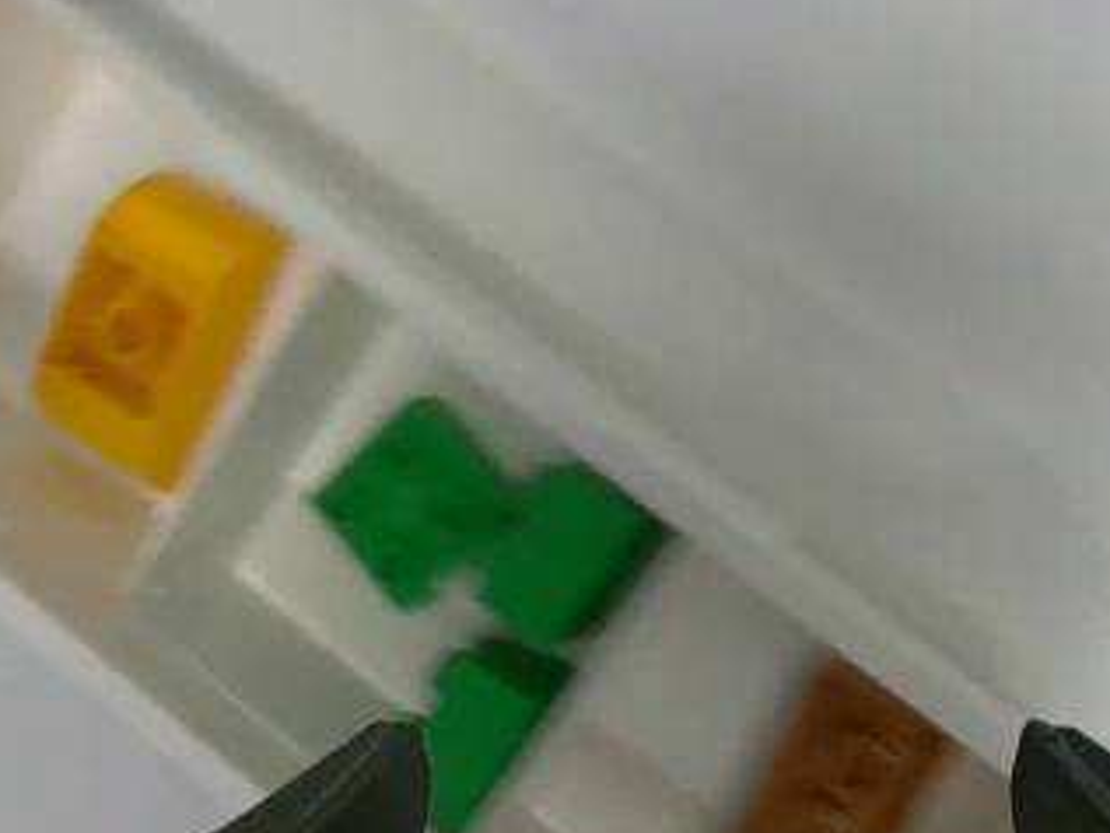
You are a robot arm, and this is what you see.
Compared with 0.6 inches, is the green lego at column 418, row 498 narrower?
No.

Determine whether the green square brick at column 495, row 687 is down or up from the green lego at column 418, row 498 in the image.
down

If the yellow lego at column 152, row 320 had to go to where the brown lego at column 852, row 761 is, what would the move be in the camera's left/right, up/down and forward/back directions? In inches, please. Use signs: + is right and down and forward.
5.7, 3.5, -0.4

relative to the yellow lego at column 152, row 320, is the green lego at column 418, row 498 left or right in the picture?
right

